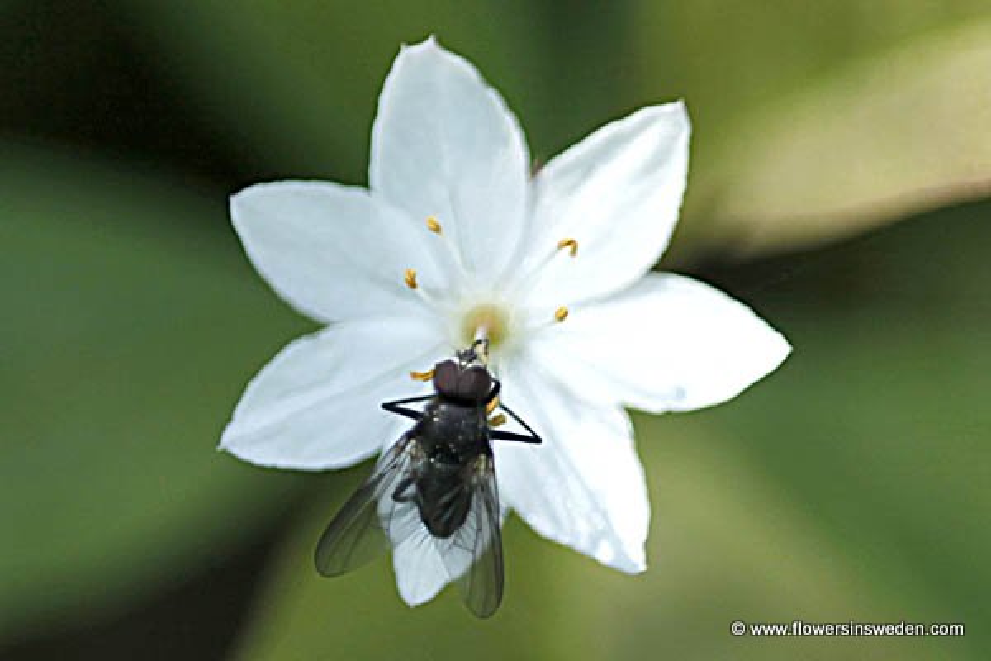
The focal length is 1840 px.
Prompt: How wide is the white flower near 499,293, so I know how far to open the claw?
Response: 1.6 cm

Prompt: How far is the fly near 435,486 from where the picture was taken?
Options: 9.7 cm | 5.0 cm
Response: 5.0 cm

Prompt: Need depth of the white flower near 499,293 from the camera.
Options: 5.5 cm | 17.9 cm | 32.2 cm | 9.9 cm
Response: 5.5 cm

